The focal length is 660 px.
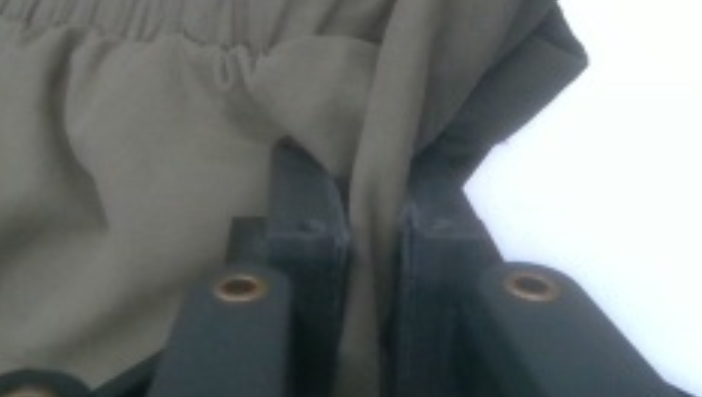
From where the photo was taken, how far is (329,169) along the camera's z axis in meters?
0.09

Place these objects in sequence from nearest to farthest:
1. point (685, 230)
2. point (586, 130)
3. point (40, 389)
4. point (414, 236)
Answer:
point (40, 389) → point (414, 236) → point (685, 230) → point (586, 130)

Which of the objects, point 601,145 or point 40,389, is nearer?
point 40,389

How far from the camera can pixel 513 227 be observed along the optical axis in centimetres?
27.8

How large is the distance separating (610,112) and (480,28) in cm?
21.3

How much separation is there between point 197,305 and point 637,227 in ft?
0.77

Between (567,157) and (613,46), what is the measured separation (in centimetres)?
5.8

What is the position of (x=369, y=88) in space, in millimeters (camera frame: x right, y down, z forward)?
(3, -16, 95)

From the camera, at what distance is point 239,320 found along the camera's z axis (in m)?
0.07

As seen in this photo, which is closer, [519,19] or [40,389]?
[40,389]

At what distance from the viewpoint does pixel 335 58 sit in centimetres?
9.8

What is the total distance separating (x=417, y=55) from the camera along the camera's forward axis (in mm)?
89

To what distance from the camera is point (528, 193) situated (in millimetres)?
281

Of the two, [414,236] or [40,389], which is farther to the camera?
[414,236]

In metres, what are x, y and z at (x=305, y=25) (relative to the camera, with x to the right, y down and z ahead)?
(-0.007, -0.029, 0.106)

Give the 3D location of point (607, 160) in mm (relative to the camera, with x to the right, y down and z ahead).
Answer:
(104, -16, 278)

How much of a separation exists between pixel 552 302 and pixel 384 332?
0.02 meters

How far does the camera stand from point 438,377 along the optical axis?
8.2cm

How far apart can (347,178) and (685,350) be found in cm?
20.3

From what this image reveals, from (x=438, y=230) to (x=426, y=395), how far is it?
0.066ft

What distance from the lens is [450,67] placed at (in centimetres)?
9.4

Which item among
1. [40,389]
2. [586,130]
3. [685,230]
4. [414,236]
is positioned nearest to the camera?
[40,389]

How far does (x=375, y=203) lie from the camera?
87 mm
